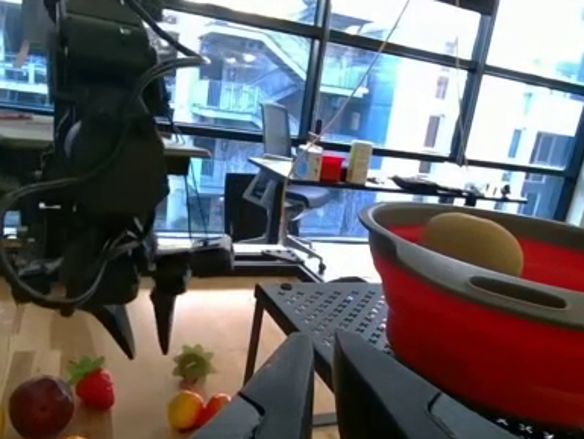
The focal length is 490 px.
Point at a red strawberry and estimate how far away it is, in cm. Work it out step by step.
Location: (88, 375)
Edges: (84, 359), (100, 408)
Size in the image = sqrt((100 - 84)^2 + (408 - 359)^2) = 52 px
Physical size: about 4.6 cm
Distance = focal length * physical size / size in the image = 490 * 4.6 / 52 = 43.3 cm
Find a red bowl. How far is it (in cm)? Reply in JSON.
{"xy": [551, 345], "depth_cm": 19.2}
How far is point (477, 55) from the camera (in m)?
3.81
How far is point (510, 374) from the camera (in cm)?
21.8
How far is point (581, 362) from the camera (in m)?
0.20
